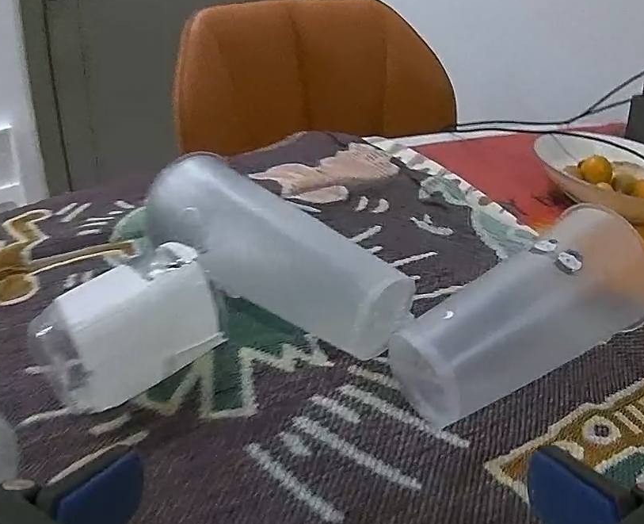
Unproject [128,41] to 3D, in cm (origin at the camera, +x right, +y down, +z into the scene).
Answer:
(-55.5, -64.1, 155.7)

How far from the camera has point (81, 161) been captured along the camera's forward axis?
163.6 cm

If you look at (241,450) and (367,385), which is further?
(367,385)

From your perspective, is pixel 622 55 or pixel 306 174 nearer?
pixel 306 174

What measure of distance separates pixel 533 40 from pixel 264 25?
0.530 meters

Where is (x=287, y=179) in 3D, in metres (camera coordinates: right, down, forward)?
(-0.032, -0.077, 0.544)

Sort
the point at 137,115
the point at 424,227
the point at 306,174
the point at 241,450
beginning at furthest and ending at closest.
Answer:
the point at 137,115
the point at 306,174
the point at 424,227
the point at 241,450

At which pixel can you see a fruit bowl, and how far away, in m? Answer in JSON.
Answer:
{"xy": [622, 176], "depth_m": 0.564}

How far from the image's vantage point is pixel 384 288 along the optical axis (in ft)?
1.036

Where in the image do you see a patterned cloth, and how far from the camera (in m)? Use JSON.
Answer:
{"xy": [344, 493], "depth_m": 0.257}

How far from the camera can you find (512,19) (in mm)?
1065

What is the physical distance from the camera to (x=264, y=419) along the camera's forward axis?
0.299 meters

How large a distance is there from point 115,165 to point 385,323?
1551 mm

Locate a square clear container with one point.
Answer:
(131,326)

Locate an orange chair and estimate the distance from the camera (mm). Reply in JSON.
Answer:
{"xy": [313, 74], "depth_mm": 897}

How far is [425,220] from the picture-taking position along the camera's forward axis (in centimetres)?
49.3

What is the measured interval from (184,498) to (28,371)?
0.472 feet

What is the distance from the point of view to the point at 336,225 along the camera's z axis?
1.589 feet

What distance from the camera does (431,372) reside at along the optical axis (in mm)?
273

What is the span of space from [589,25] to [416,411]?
0.895 metres

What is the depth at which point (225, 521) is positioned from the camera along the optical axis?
244 mm
